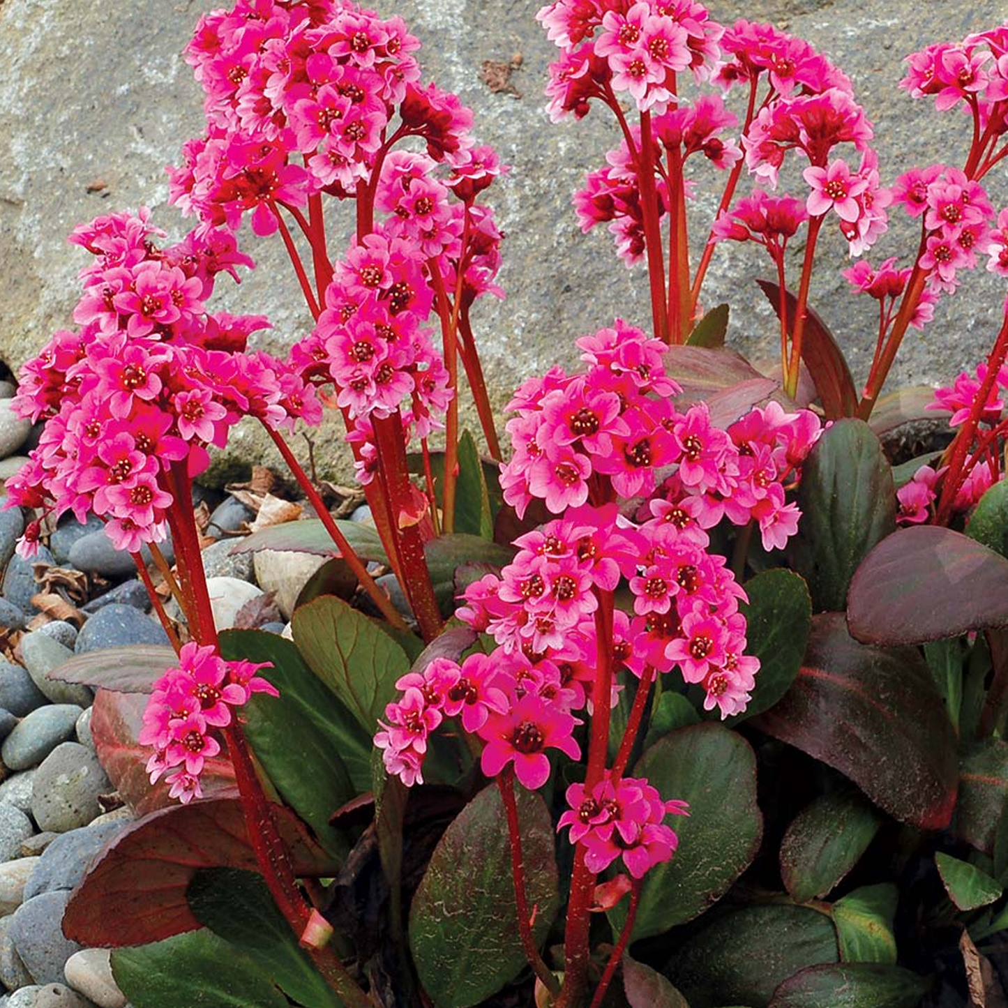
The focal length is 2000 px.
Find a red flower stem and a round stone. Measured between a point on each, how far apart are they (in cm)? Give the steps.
Red flower stem: pixel (452, 377), depth ≈ 81.8 cm
Round stone: pixel (119, 629), depth ≈ 99.8 cm
Offset in the image plane ≈ 20.5 cm
Depth offset = 99.8 - 81.8 = 18.0 cm
Straight-line distance = sqrt(offset in the image plane^2 + depth offset^2) = sqrt(20.5^2 + 18.0^2) = 27.3 cm
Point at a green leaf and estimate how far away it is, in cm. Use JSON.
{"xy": [301, 735], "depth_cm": 77.6}
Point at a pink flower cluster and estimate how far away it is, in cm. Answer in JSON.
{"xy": [194, 713], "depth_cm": 63.5}
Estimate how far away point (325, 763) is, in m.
0.779
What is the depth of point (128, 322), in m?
0.651
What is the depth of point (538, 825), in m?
0.699
